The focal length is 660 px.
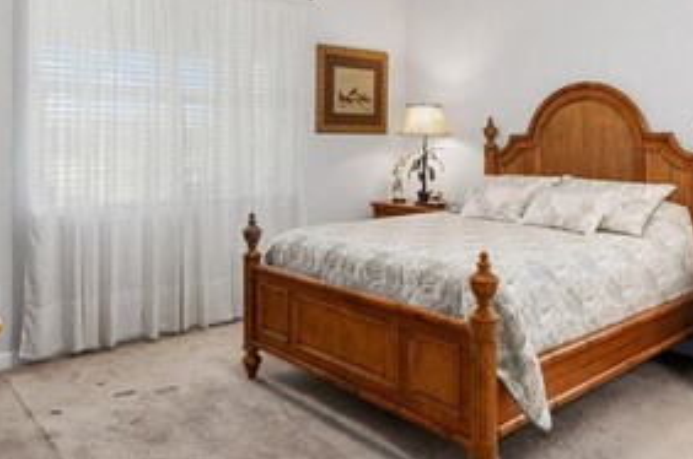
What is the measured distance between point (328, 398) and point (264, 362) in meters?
0.66

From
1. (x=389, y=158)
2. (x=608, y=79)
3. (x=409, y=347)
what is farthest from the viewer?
(x=389, y=158)

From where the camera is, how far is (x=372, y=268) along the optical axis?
2825mm

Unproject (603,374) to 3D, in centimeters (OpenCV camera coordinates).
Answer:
(111, 60, 296)

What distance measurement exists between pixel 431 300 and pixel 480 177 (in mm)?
2497

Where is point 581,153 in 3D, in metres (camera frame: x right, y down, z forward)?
(1.50, -0.51, 4.15)

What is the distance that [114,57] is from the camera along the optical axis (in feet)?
12.5

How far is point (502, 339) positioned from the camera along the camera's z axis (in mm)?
2442

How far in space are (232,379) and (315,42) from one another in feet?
8.35

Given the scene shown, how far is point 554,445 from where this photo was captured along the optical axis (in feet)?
9.13

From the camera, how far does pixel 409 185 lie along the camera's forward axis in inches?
212

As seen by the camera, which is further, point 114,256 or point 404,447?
point 114,256

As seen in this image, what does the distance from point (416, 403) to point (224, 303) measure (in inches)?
85.5

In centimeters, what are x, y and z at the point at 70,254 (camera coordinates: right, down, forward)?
(-158, 12, 379)

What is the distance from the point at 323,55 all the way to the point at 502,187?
1.70m

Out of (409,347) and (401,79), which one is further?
(401,79)

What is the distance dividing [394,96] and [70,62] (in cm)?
262

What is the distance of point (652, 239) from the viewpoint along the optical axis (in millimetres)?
3402

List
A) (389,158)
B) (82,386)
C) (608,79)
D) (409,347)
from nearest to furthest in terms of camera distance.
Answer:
(409,347), (82,386), (608,79), (389,158)

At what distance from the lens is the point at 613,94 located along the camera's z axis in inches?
156

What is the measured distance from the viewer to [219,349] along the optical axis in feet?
13.0

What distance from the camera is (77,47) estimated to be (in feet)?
12.0

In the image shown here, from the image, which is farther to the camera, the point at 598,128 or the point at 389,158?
the point at 389,158
